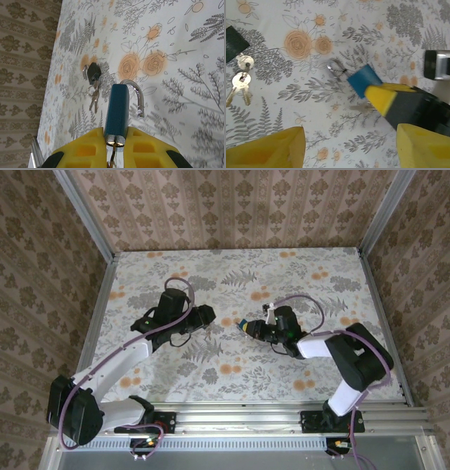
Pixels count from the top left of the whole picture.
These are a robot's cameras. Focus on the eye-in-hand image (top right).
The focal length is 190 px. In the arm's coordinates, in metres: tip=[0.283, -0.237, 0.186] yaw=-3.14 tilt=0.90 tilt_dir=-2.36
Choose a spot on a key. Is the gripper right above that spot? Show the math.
Key: pixel (241, 79)
Where the gripper would land: (254, 110)
Offset right in the image ≈ -0.017 m
Offset up in the image ≈ 0.035 m
Image right, in the arm's axes = (cos(yaw), sin(yaw)) = (cos(-3.14), sin(-3.14)) = (-1.000, -0.002)
Image up, in the arm's axes = (-sin(yaw), cos(yaw)) = (0.002, -1.000)
Move = offset right × image right + offset up × image up = -0.017 × (-1.000, -0.002) + 0.035 × (0.002, -1.000) = (0.017, -0.035) m
New position = tip + move = (0.283, -0.237) + (0.017, -0.035) = (0.300, -0.272) m
Length of the move = √(0.017² + (-0.035)²) = 0.039 m
Lined up (within 0.02 m)? 0.039 ≥ 0.02, so no
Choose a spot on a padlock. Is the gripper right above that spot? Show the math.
Padlock: pixel (364, 80)
Where the gripper would land: (254, 110)
Offset right in the image ≈ 0.116 m
Offset up in the image ≈ 0.035 m
Image right, in the arm's axes = (cos(yaw), sin(yaw)) = (cos(-3.14), sin(-3.14)) = (-1.000, -0.002)
Image up, in the arm's axes = (-sin(yaw), cos(yaw)) = (0.002, -1.000)
Move = offset right × image right + offset up × image up = 0.116 × (-1.000, -0.002) + 0.035 × (0.002, -1.000) = (-0.116, -0.035) m
New position = tip + move = (0.283, -0.237) + (-0.116, -0.035) = (0.167, -0.272) m
Length of the move = √((-0.116)² + (-0.035)²) = 0.121 m
Lined up (within 0.02 m)? 0.121 ≥ 0.02, so no
